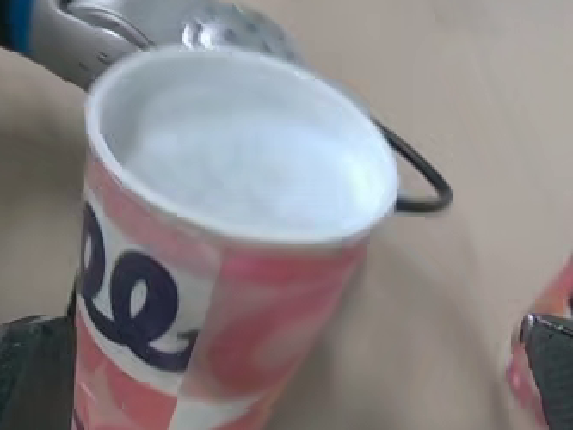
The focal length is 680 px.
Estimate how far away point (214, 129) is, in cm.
15.5
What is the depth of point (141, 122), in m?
0.15
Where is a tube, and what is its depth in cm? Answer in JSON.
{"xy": [214, 307], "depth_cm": 13.8}
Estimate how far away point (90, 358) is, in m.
0.16
